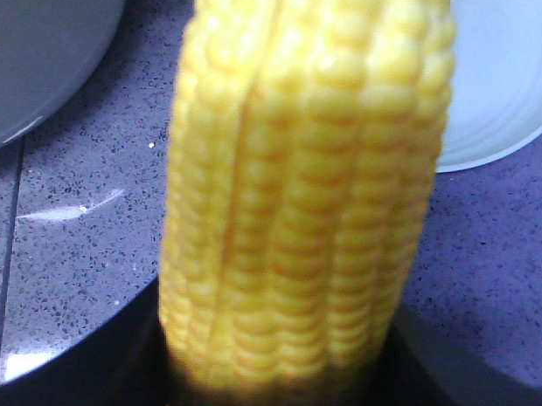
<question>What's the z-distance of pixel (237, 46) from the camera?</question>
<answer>61 millimeters or so.</answer>
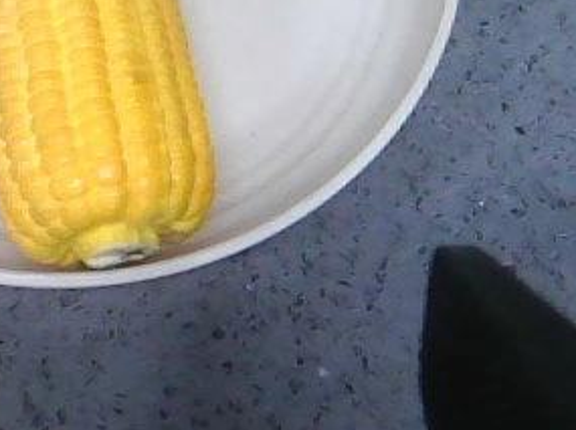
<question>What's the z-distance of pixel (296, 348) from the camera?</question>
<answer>242 millimeters or so.</answer>
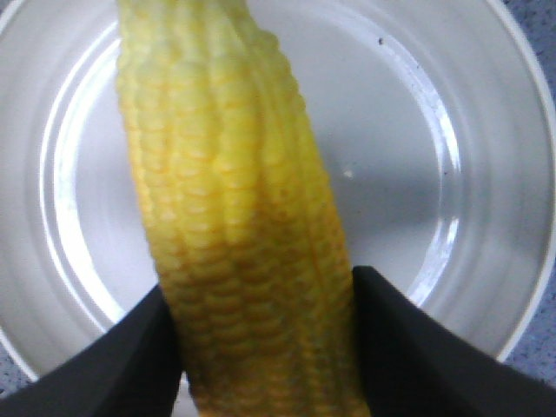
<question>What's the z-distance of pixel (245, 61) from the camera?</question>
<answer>84 millimeters or so.</answer>
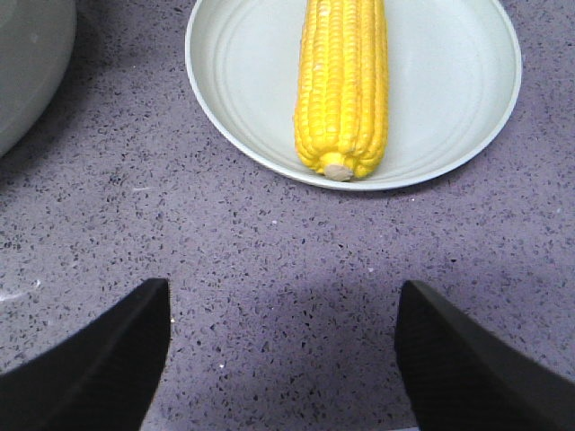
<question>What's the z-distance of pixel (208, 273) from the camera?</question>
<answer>227 millimeters or so.</answer>
